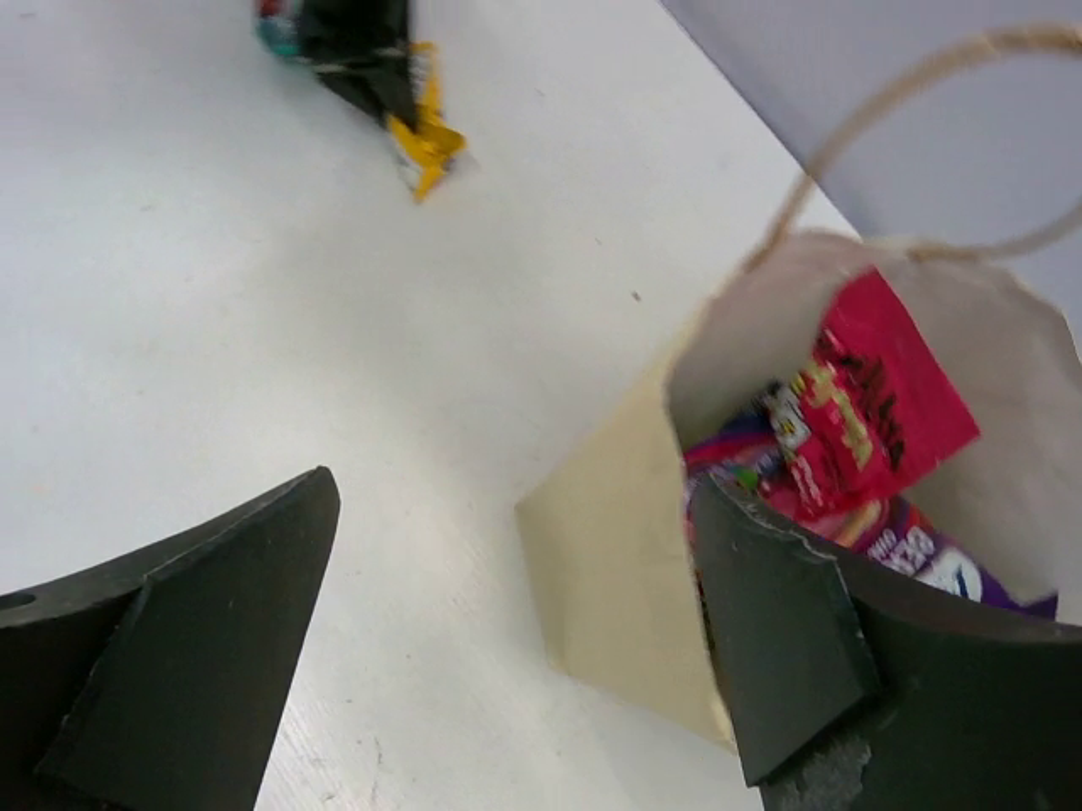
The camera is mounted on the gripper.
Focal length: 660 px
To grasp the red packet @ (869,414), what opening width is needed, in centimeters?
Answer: The red packet @ (869,414): about 7.2 centimeters.
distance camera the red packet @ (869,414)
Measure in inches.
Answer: Close to 11.2 inches.
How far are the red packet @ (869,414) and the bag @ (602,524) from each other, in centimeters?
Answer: approx 12.5 centimeters
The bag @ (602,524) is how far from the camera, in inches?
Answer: Estimated at 11.3 inches.
